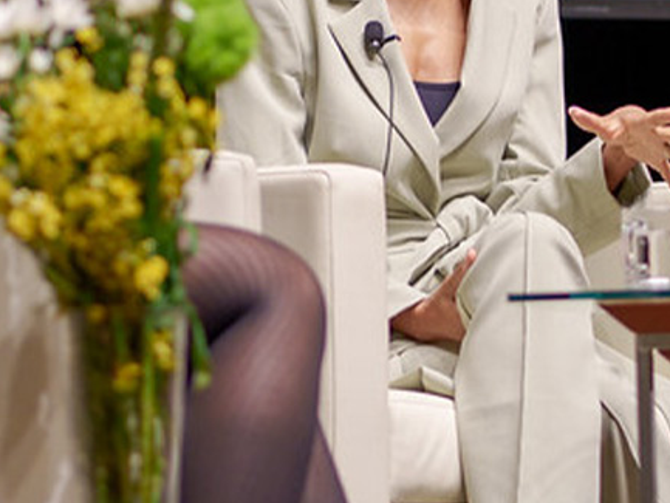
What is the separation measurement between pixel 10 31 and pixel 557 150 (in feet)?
11.0

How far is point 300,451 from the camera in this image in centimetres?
352

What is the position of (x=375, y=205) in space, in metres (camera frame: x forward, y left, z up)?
(4.95, -0.04, 0.05)

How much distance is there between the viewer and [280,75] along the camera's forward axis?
19.5ft

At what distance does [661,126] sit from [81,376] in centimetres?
238

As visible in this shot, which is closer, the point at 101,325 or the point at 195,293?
the point at 101,325

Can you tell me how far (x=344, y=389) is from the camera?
487cm

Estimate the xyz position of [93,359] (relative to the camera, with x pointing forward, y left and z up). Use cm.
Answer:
(297, 16, -7)

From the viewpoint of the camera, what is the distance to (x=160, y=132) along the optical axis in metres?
2.93

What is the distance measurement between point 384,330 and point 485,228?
0.74 metres

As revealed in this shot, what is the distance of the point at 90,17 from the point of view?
120 inches

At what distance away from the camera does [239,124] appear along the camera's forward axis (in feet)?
19.0

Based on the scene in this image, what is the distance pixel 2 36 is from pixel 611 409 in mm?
2383

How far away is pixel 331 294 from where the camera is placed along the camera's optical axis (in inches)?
191

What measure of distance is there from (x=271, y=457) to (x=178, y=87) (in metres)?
0.49

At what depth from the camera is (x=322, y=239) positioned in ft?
15.9

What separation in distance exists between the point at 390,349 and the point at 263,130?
1.16 feet

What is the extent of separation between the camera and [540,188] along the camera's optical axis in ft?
19.0

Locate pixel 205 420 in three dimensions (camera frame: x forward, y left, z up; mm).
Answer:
(3459, 99, -128)
